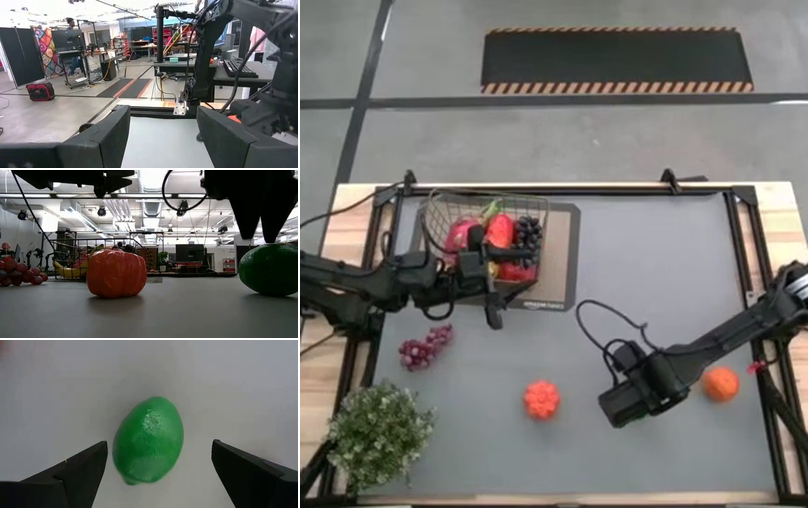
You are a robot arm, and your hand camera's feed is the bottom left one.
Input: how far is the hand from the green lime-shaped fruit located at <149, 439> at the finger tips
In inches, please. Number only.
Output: 1.1
